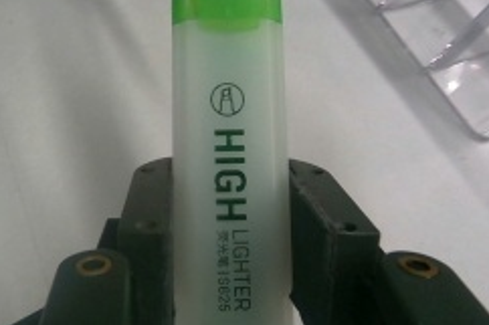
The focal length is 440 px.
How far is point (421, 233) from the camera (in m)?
0.173
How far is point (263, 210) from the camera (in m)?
0.076
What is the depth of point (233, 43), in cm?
7.6
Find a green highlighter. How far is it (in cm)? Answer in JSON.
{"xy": [229, 162], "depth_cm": 7.6}
